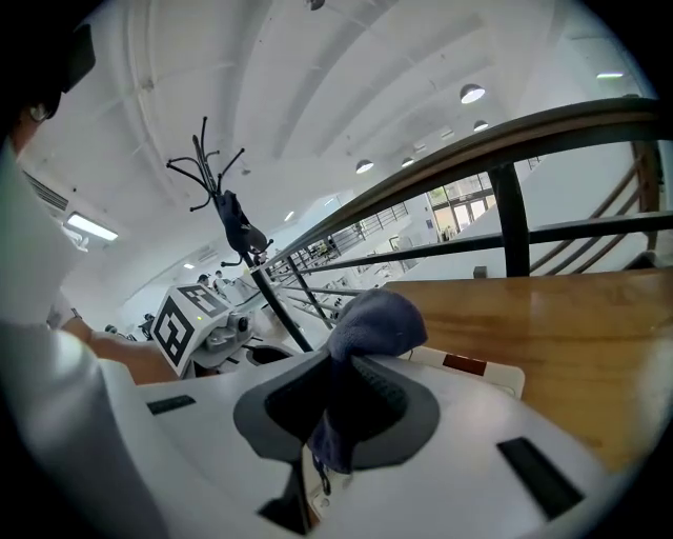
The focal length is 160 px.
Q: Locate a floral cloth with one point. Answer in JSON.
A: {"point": null}
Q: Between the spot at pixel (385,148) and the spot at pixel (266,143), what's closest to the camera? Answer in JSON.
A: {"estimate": "spot at pixel (266,143)"}
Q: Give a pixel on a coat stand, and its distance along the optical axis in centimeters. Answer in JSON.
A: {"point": [227, 216], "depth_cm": 55.0}
